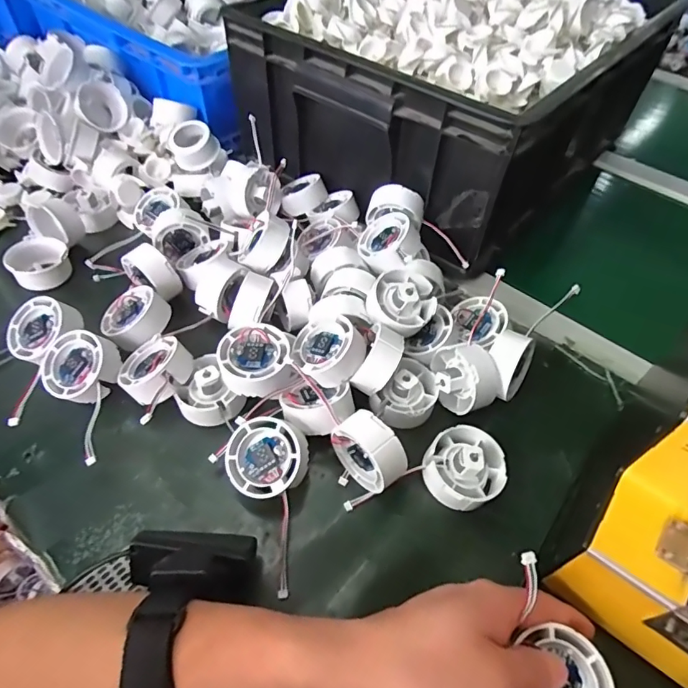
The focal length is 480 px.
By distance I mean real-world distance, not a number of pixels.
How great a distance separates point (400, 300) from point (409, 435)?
108 millimetres

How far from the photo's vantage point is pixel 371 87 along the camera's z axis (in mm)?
419

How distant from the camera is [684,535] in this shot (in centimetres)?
25.5

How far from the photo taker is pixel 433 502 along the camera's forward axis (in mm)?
342

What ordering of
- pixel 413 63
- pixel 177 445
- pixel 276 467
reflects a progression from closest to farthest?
pixel 276 467 < pixel 177 445 < pixel 413 63

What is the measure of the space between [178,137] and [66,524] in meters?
0.421

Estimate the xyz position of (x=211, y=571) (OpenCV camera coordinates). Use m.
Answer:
(-0.074, 0.127, 0.266)

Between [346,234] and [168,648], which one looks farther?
[346,234]

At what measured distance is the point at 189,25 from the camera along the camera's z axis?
26.58 inches

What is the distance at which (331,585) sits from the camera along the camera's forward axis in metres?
0.312

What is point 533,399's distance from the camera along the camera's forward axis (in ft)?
1.311

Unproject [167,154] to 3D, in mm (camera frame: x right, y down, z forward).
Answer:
(-214, -229, 576)

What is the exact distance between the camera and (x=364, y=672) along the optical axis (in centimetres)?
21.1

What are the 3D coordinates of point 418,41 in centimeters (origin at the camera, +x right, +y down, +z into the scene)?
(7.4, -30.0, 47.3)

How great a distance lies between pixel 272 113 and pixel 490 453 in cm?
41.7

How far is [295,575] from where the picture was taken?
310 mm

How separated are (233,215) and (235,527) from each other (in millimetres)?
315

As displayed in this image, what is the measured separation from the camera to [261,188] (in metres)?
0.502

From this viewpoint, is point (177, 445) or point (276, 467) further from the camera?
point (177, 445)

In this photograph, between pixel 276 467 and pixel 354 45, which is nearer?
pixel 276 467

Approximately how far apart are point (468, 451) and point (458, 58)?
384 mm

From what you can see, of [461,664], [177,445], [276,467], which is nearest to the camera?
[461,664]

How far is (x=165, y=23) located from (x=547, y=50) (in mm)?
513
